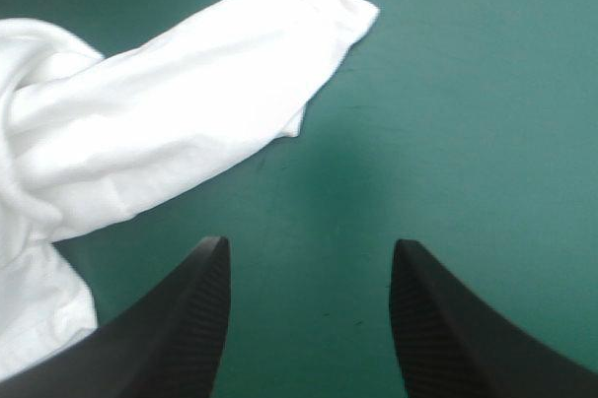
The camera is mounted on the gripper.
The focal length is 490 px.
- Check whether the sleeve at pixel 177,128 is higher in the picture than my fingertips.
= yes
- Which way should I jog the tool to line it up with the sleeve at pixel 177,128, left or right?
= left
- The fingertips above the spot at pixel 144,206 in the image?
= no
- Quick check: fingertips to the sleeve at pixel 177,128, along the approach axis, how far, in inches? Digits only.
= 6.4
